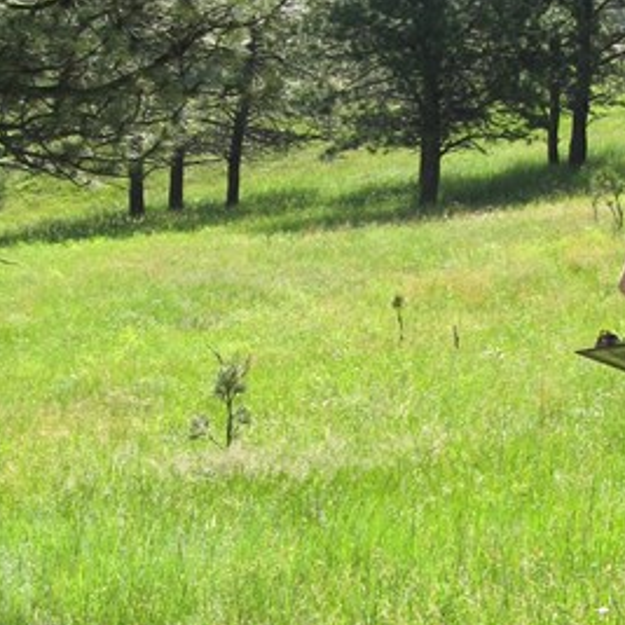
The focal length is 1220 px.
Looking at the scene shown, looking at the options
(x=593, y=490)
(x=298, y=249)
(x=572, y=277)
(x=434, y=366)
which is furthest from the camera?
(x=298, y=249)

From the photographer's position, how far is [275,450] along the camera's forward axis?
9.76 metres

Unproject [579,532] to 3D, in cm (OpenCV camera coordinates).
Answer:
(139, 113, 642)

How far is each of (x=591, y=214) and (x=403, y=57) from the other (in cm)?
1090

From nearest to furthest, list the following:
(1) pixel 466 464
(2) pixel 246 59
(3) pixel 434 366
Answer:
1. (2) pixel 246 59
2. (1) pixel 466 464
3. (3) pixel 434 366

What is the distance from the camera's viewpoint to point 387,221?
31.7m

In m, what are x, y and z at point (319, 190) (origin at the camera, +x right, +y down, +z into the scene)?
(0.24, -4.07, 40.40)

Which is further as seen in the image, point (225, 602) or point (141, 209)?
point (141, 209)

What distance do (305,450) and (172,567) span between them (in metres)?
3.49

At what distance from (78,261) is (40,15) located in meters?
23.6

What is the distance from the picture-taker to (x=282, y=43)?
229 inches

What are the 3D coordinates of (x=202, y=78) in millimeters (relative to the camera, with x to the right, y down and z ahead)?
(-519, -1107, 5694)

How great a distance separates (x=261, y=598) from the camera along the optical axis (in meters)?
5.81

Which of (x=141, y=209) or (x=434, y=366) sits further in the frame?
(x=141, y=209)

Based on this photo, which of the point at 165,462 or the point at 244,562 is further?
the point at 165,462

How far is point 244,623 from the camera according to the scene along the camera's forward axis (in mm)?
5515

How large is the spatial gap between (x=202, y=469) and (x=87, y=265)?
18425 millimetres

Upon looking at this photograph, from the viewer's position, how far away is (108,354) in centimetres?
1665

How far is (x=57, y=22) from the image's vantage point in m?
5.11

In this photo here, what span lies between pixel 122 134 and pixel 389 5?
2856 cm

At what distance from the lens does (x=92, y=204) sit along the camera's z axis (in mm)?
43994

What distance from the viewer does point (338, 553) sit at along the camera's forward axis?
21.2ft

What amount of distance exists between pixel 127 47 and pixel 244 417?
17.1 ft
